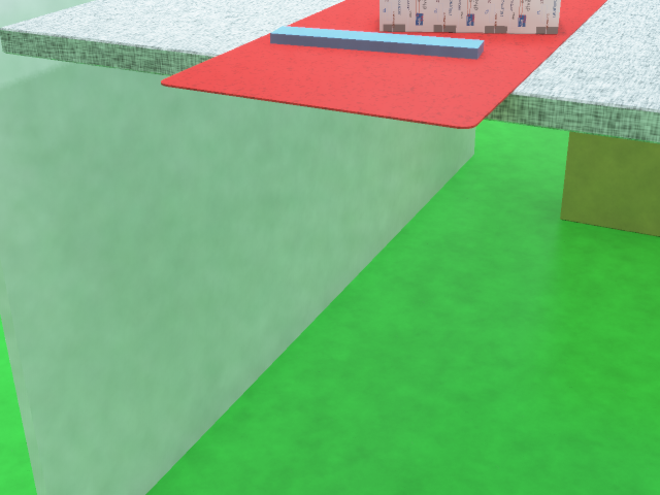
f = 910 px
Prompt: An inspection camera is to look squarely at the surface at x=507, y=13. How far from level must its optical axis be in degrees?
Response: 0

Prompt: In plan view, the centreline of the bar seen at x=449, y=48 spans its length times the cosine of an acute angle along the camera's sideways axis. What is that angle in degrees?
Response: 19

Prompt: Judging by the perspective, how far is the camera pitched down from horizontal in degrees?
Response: 27

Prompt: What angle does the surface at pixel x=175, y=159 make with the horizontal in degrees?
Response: 90

